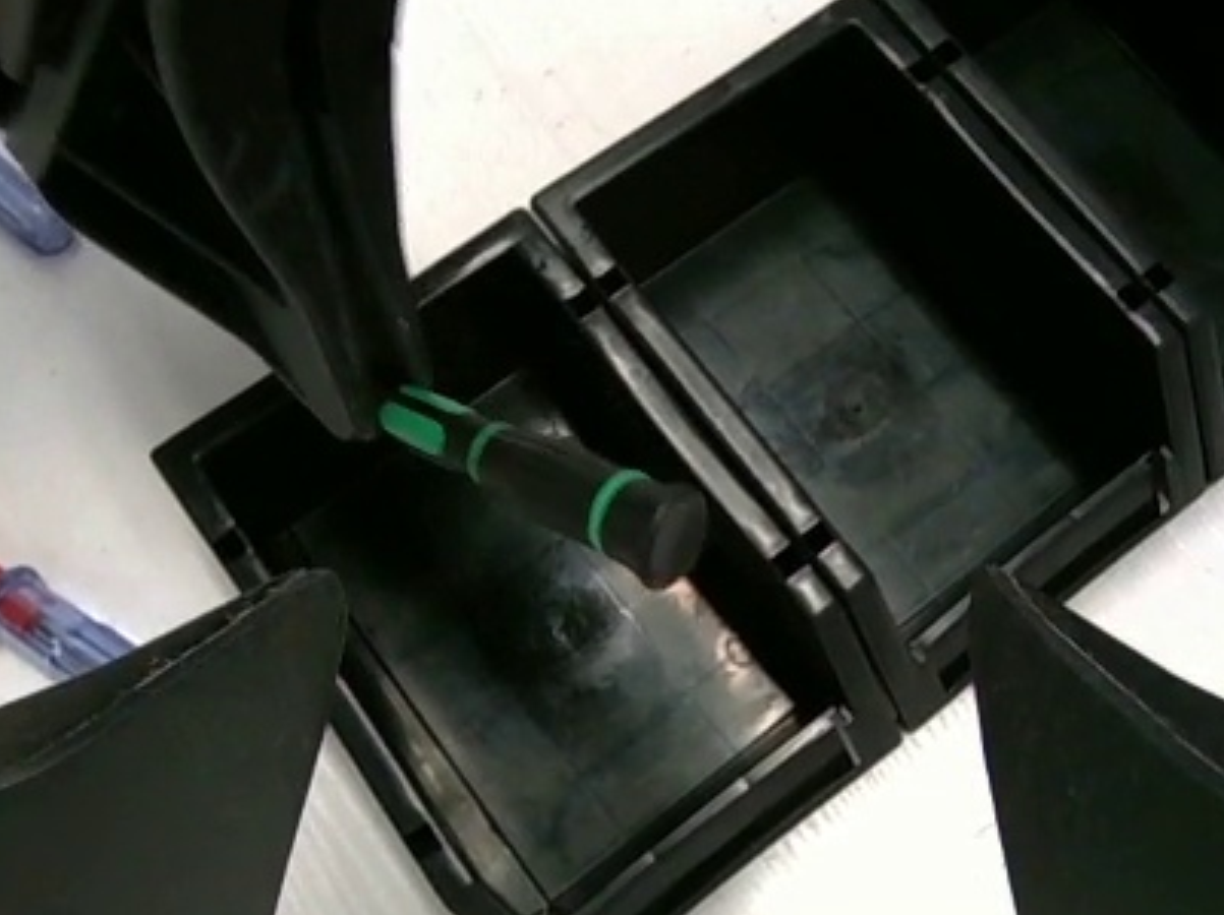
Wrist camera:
Query: If the true camera distance of the thin screwdriver at (13, 605) were mistakenly recorded as the distance of the green-handled screwdriver at (645, 523), would the recorded value for the green-handled screwdriver at (645, 523) be too high or too low?
Result: Too high
Query: Would a block dropped immediately to the image-right of the green-handled screwdriver at (645, 523) crowd the space between the green-handled screwdriver at (645, 523) and the thin screwdriver at (13, 605)?
Result: No
Query: If a sheet were pulled sideways across the picture so it covered the green-handled screwdriver at (645, 523) before the thin screwdriver at (13, 605), which side would it come from, left or right?
Result: Right
Query: In a re-render with exponential distance fog, which would show stronger contrast, the thin screwdriver at (13, 605) or the green-handled screwdriver at (645, 523)?
Result: The green-handled screwdriver
